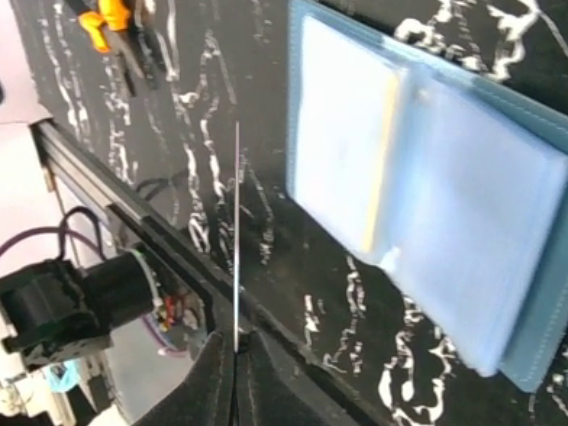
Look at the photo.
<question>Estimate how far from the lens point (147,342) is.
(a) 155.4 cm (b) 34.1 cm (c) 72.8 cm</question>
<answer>c</answer>
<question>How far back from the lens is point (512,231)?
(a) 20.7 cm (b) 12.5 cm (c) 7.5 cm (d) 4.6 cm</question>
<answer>a</answer>
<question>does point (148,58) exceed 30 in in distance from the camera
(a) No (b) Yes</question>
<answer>a</answer>
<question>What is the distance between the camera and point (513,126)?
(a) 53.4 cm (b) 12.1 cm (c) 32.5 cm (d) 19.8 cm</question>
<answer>d</answer>
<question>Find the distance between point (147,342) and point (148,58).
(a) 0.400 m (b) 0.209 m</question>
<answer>a</answer>
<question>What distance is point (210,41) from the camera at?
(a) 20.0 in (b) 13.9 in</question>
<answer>b</answer>
